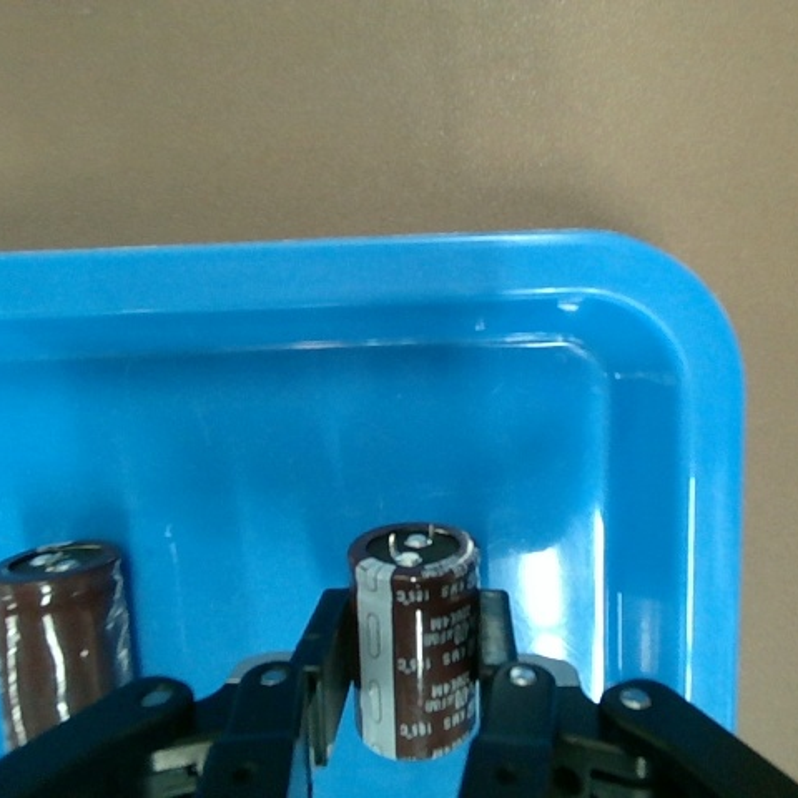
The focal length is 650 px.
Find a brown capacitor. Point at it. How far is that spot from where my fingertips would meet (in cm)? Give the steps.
Where the fingertips would meet: pixel (413, 649), depth ≈ 16.4 cm
Brown capacitor: pixel (413, 639), depth ≈ 13.6 cm
Ahead = object depth − fingertip depth = 13.6 − 16.4 = -2.8 cm
Right of the fingertips ≈ 0.2 cm
Down from the fingertips ≈ -1.3 cm
Total distance = √(ahead² + right² + down²) = √((-2.8)² + 0.2² + (-1.3)²) = 3.1 cm
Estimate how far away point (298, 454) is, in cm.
17.3
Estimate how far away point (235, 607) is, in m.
0.179
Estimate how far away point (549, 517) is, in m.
0.175
